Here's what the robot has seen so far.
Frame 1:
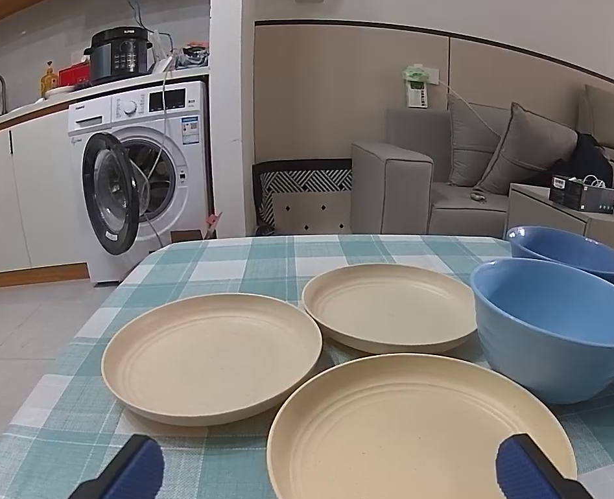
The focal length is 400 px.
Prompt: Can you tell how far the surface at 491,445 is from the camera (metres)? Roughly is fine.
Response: 0.2

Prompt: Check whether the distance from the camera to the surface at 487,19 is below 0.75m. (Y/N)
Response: N

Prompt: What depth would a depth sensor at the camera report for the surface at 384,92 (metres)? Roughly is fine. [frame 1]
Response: 2.0

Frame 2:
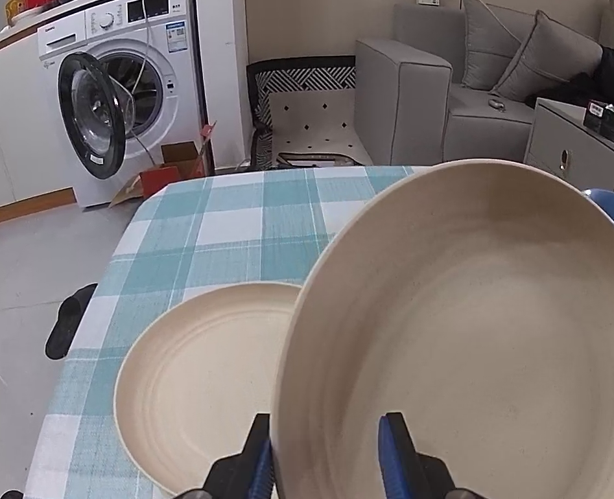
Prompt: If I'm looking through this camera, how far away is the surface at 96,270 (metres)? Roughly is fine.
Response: 1.2

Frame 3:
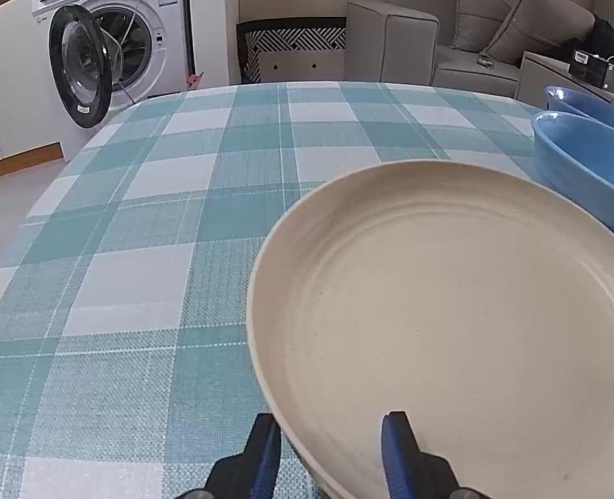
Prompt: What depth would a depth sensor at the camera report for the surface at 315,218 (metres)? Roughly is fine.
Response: 0.2

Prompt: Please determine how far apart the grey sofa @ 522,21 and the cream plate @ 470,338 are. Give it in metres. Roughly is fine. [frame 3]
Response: 1.7

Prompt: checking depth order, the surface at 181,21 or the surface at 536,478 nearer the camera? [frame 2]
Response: surface at 536,478

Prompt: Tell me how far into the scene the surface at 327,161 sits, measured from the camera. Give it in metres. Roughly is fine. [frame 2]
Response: 1.7

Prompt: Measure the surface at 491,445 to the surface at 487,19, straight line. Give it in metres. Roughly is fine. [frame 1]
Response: 2.4

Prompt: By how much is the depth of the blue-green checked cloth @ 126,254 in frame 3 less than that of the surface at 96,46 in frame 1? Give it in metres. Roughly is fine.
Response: 1.2

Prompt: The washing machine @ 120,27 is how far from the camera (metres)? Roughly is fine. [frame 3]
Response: 1.2

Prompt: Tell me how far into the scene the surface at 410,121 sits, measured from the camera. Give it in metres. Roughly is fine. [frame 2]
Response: 1.3

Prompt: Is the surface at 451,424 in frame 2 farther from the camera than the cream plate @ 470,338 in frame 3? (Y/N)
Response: N

